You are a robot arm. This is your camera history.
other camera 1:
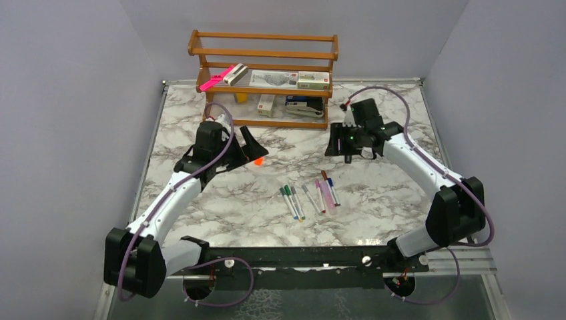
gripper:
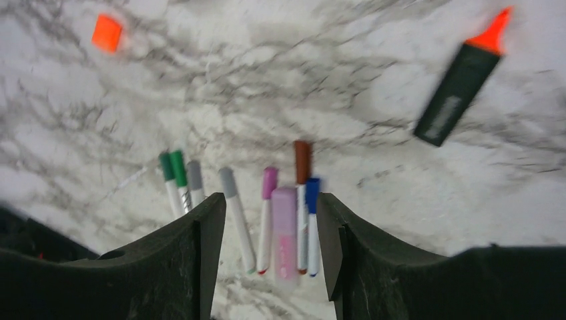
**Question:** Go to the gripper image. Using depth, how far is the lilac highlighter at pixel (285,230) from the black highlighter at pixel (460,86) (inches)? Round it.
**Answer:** 7 inches

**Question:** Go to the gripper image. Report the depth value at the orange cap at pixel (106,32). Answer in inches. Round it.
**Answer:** 12 inches

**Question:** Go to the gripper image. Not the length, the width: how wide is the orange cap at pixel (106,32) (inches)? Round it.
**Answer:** 1 inch

